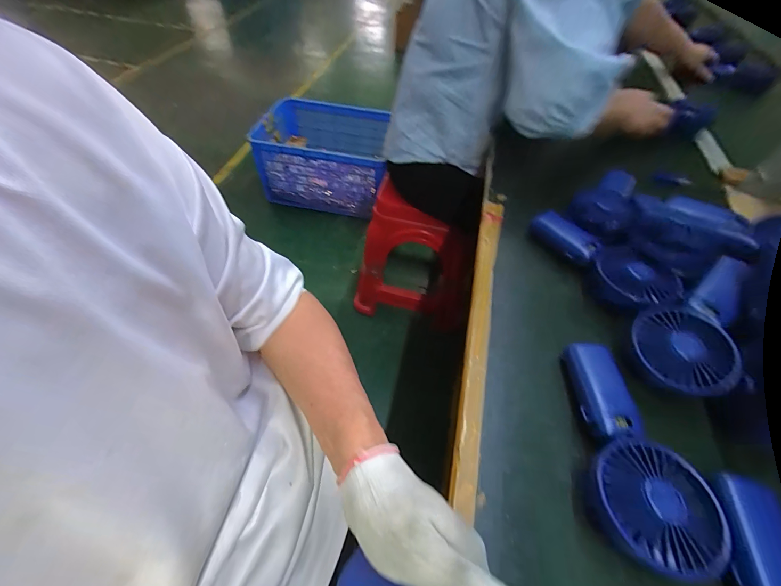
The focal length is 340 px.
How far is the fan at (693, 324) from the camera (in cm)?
34.6
